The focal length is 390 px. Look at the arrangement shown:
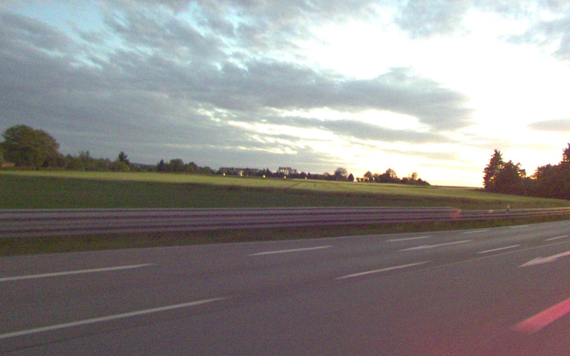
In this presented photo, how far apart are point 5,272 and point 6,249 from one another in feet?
13.2

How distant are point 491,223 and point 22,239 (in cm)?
2311

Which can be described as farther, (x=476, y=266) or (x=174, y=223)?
(x=174, y=223)

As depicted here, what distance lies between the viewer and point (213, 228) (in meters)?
14.2

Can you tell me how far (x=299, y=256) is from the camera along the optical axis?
1011cm

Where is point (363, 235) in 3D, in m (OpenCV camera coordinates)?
(3.22, 2.29, 15.95)

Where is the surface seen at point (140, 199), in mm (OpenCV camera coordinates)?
(-9916, 1406, 27438)

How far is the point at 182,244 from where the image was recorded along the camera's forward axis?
43.8 feet

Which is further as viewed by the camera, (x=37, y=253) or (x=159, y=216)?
(x=159, y=216)

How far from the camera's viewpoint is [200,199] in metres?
29.8

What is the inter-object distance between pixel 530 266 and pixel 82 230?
12.2 meters

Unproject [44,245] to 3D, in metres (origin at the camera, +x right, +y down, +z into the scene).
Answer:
(-7.92, 2.14, 13.18)

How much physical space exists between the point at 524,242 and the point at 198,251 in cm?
1136

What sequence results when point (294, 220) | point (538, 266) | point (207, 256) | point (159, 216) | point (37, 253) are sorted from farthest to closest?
1. point (294, 220)
2. point (159, 216)
3. point (37, 253)
4. point (207, 256)
5. point (538, 266)

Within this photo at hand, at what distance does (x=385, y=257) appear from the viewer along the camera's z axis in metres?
10.2

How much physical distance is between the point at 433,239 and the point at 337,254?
591cm

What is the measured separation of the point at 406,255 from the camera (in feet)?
34.1

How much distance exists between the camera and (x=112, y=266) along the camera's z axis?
340 inches

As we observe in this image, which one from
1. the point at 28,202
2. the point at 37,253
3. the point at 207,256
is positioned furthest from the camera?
the point at 28,202

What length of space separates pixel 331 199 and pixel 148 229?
23681 mm

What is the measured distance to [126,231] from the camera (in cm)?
1268

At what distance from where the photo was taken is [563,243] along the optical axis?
1338cm

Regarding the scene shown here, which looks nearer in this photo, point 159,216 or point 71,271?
point 71,271
